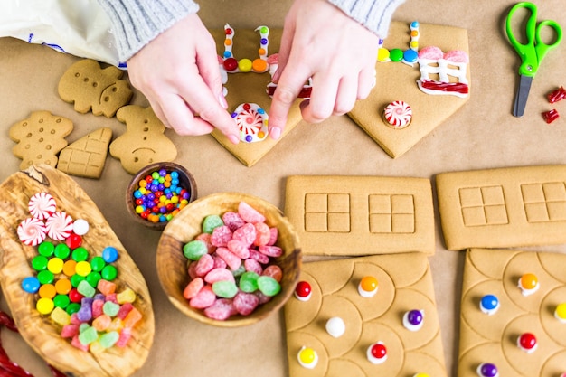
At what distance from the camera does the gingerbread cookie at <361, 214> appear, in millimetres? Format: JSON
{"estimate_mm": 615}
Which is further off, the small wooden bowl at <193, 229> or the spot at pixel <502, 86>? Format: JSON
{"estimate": "spot at pixel <502, 86>"}
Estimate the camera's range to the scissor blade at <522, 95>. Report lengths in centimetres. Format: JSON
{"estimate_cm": 65.5}
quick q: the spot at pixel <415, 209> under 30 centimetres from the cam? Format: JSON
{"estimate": false}
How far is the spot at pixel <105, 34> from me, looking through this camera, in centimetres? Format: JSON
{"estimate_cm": 67.0}
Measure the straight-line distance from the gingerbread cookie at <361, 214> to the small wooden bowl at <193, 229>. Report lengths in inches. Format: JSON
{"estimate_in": 5.3}
